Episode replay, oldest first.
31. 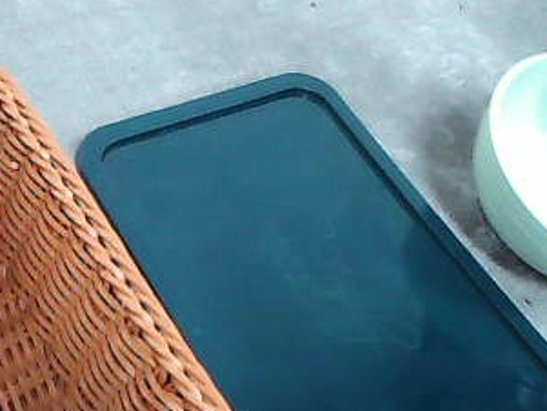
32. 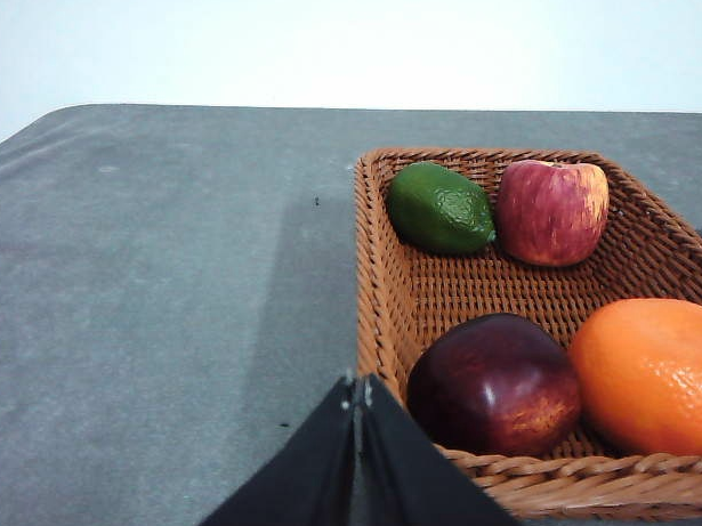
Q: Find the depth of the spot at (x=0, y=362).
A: 292 mm
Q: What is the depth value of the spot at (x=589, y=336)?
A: 230 mm
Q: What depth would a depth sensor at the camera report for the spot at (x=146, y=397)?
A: 273 mm
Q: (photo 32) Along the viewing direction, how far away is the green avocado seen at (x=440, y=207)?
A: 345 mm
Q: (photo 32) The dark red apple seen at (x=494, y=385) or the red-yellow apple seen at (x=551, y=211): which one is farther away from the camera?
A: the red-yellow apple
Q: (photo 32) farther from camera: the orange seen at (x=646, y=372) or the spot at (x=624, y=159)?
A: the spot at (x=624, y=159)
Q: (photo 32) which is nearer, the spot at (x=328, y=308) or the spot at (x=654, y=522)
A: the spot at (x=654, y=522)
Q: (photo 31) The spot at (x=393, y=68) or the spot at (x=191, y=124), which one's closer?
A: the spot at (x=191, y=124)
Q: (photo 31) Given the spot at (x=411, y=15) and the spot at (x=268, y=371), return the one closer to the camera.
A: the spot at (x=268, y=371)
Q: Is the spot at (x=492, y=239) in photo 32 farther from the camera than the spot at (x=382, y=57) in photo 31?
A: nope
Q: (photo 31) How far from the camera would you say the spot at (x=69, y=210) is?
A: 337 mm
